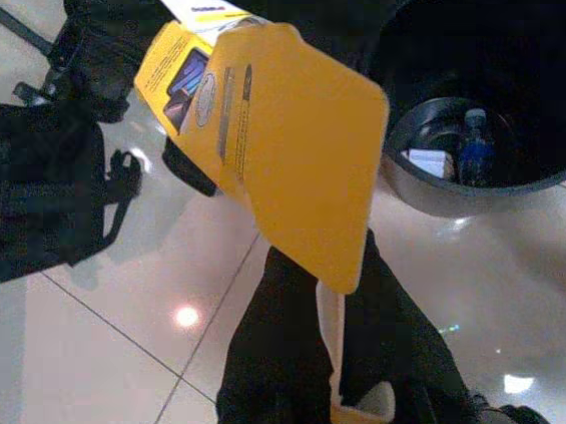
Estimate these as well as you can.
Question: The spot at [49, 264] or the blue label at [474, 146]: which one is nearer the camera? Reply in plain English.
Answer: For the spot at [49, 264] versus the blue label at [474, 146], closer to the camera is the blue label at [474, 146].

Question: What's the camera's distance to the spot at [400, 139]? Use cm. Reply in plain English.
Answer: From the lens, the spot at [400, 139] is about 67.1 centimeters away.

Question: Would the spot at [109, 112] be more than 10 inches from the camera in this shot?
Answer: yep

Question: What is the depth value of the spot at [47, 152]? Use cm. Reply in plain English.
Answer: The range from the camera to the spot at [47, 152] is 61.0 centimeters.

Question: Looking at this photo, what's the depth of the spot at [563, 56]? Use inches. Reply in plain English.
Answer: The spot at [563, 56] lies at roughly 18.4 inches from the camera.

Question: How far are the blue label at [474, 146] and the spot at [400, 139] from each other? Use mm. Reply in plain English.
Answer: The straight-line distance between the blue label at [474, 146] and the spot at [400, 139] is 114 millimeters.

